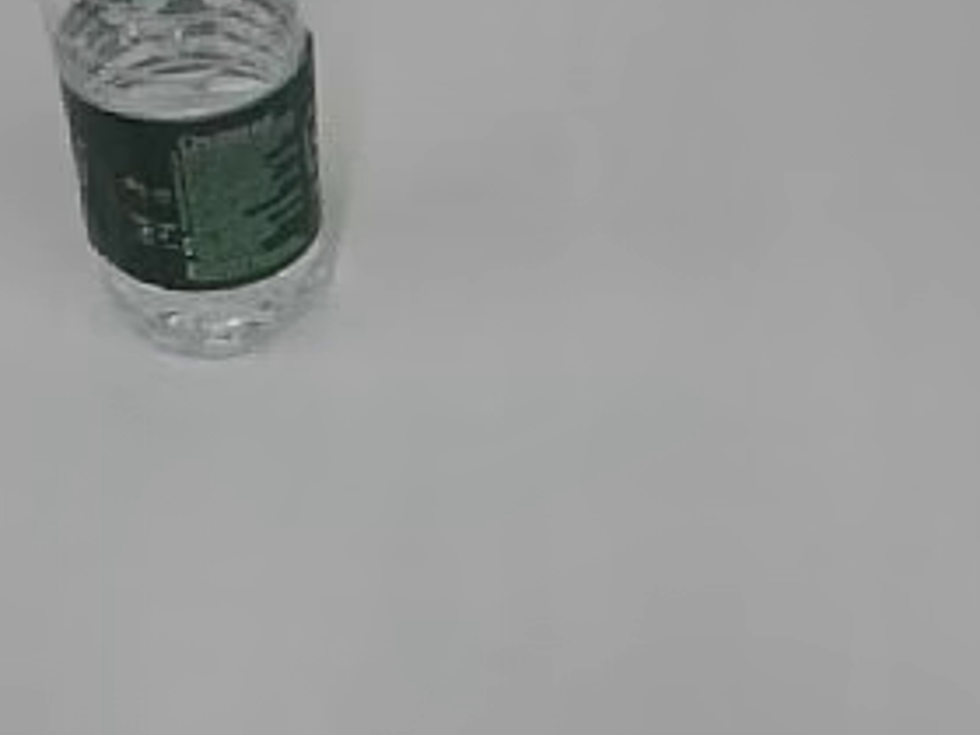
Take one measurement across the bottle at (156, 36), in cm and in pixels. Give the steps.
True size ≈ 5.6 cm
Endpoints: (58, 56), (299, 8)
Size in pixels = √((299 − 58)² + (56 − 8)²) = 246 px
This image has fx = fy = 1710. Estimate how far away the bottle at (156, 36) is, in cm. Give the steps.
Distance = focal length × true size / size in pixels = 1710 × 5.6 / 246 = 38.9 cm
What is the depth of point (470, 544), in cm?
41.9
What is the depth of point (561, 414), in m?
0.45
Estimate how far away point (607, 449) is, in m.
0.44
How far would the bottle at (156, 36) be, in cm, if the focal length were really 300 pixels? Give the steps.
Distance = focal length × true size / size in pixels = 300 × 5.6 / 246 = 6.8 cm
